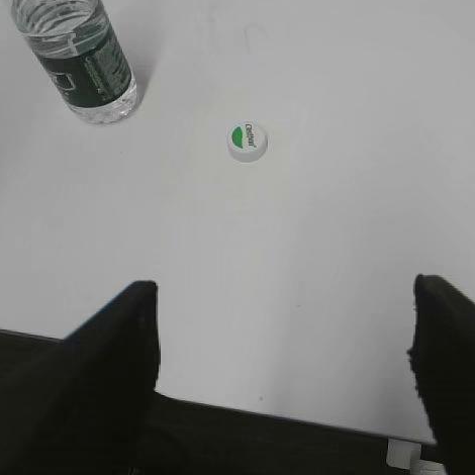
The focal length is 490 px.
Please report the distance between the lens and the bottle located at (x=64, y=24).
A. 629 mm
B. 171 mm
C. 328 mm
D. 1206 mm
-> C
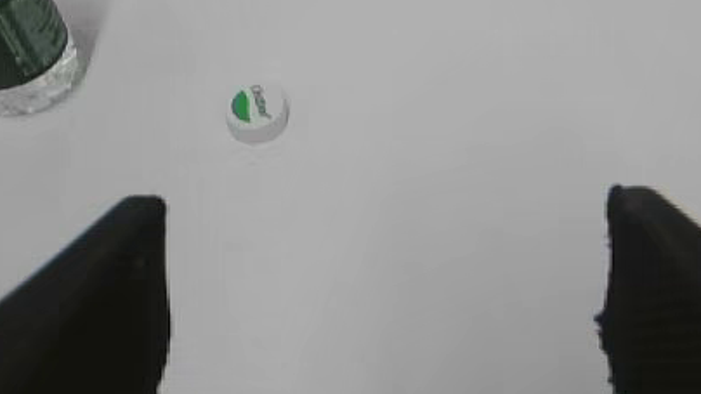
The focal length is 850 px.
Please report the distance between the lens and the white cap located at (x=259, y=105).
A. 227 mm
B. 423 mm
-> B
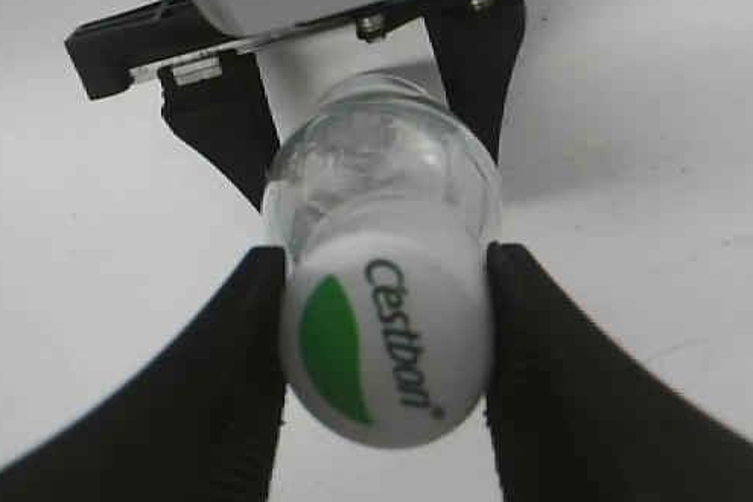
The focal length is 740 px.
Please report the distance between the lens and the white cap located at (x=387, y=320).
A. 96 mm
B. 173 mm
-> A
